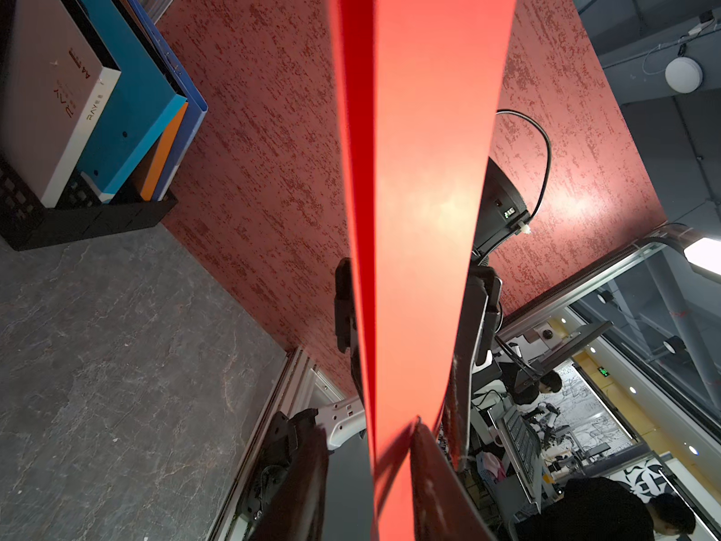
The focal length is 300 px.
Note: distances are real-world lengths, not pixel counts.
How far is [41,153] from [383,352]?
56.2 centimetres

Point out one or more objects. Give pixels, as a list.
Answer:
- paper (418, 188)

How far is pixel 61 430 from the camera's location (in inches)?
15.52

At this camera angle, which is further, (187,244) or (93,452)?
(187,244)

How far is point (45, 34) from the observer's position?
359 mm

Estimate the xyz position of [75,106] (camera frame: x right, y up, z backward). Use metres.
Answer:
(-0.338, 0.183, -0.368)

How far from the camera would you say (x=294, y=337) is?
0.876 m

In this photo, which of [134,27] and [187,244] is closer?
[134,27]

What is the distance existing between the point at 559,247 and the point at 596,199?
0.124 meters

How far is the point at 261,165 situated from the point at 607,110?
75.9 cm

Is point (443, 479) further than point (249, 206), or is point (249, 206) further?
point (249, 206)

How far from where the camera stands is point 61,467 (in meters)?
0.376

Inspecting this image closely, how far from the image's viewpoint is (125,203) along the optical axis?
1.853 feet

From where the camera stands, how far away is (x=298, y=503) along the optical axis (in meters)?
0.066

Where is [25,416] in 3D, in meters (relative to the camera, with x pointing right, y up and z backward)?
(-0.402, -0.164, -0.376)

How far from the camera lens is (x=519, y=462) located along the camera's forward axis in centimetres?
63.3

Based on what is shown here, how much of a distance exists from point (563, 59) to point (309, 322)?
0.808 m

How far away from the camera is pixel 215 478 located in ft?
1.667
